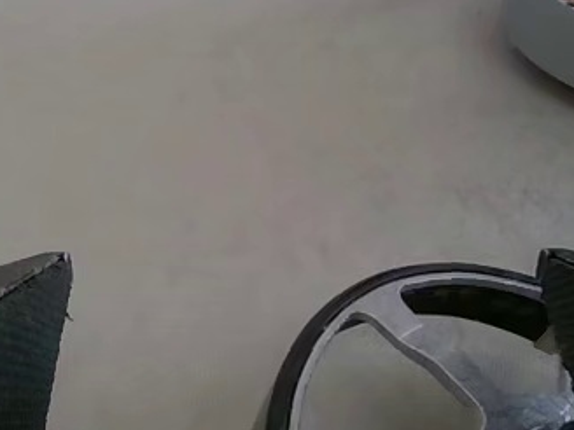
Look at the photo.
- the surface at column 550, row 154 or the surface at column 294, row 378 farther away: the surface at column 550, row 154
- nearer item, the surface at column 448, row 229 vs the surface at column 4, row 332: the surface at column 4, row 332
- the surface at column 482, row 138 depth estimate: 7.4 in
- depth to the surface at column 553, row 222: 6.5 in
- distance from camera to the surface at column 349, row 105: 7.7 in
- true distance the surface at column 294, row 378 to the surface at column 349, row 105: 4.3 in
